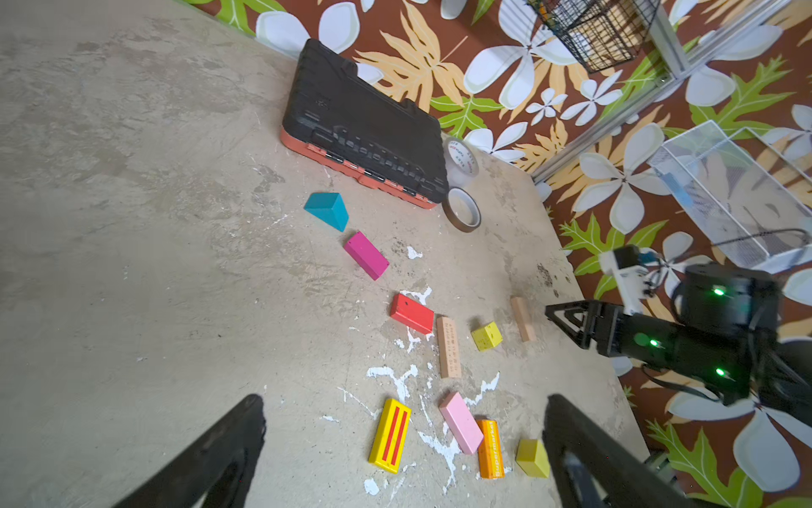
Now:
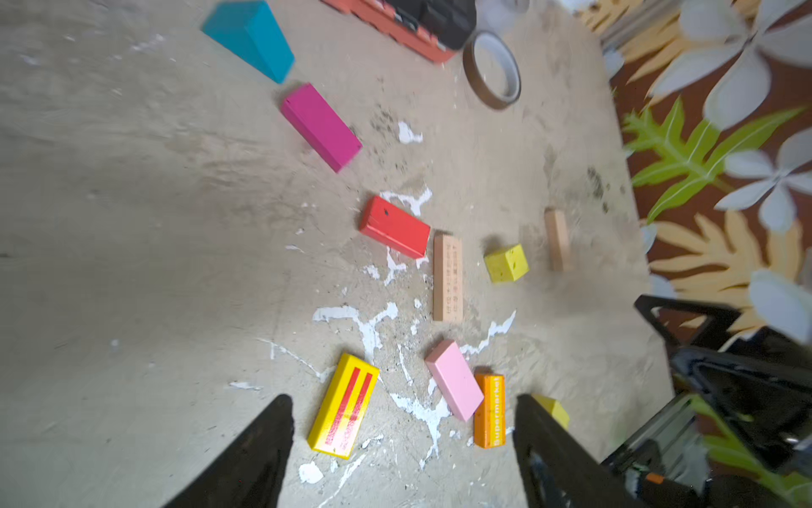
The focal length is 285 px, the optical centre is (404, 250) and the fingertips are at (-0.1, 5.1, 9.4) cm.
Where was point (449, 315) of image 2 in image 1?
[452, 373]
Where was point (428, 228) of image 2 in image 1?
[432, 312]
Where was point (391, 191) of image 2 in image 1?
[406, 289]
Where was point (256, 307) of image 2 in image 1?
[335, 366]
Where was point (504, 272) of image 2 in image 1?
[486, 342]
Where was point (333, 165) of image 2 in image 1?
[373, 276]
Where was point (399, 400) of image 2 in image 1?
[424, 437]
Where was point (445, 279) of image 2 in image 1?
[447, 347]
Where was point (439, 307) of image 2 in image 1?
[445, 367]
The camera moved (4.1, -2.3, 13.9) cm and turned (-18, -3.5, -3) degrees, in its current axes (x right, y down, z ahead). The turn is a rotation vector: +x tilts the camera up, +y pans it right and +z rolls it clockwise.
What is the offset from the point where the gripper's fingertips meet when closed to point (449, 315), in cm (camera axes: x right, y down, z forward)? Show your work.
Match in image 1: (452, 373)
Lens distortion: small, but non-square pixels can throw off triangulation
Estimated depth: about 25.9 cm
Right of the camera: about 4.1 cm
Down from the camera: about 5.5 cm
Offset = (right, down, depth) - fingertips = (4.1, 5.5, 25.9) - (-0.1, 5.1, 9.4) = (4.2, 0.4, 16.5) cm
Is that point where the fingertips would close? no
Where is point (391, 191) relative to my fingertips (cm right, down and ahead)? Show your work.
Match in image 1: (406, 289)
Lens distortion: small
Corrected for the turn = (406, 289) rotated by (18, 3.5, 3) degrees = (424, 199)
Parallax in x = 424 - 391 = 33 px
Pixels from centre = 424 - 404 = 20 px
Depth = (focal length * move right - pixels from centre * move ahead) / parallax = (285 * 4.1 - 20 * 13.9) / 33 = (1168.5 - 278) / 33 = 890.5 / 33 = 27.0 cm
Right of the camera: about -1.2 cm
Down from the camera: about -5.3 cm
Offset = (right, down, depth) - fingertips = (-1.2, -5.3, 27.0) - (-0.1, 5.1, 9.4) = (-1.1, -10.4, 17.6) cm
Is that point where the fingertips would close? no
